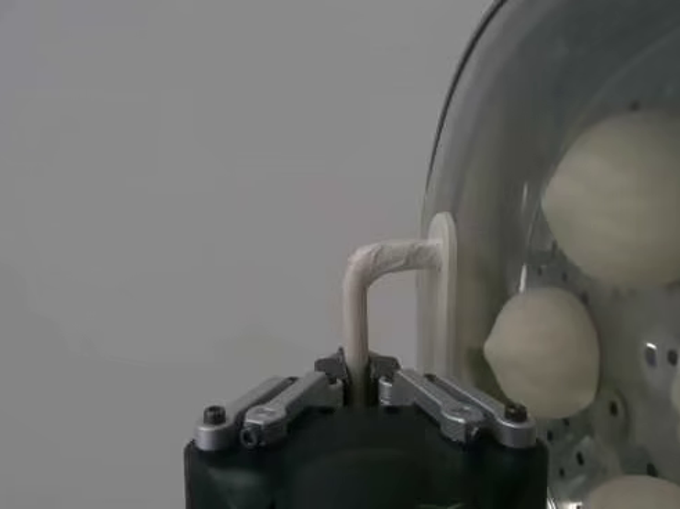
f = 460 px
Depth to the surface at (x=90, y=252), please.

463 millimeters

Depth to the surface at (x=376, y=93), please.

517 millimeters

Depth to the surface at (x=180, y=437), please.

467 millimeters

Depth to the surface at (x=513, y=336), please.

268 millimeters

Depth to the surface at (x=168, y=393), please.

466 millimeters

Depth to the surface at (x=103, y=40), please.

481 millimeters

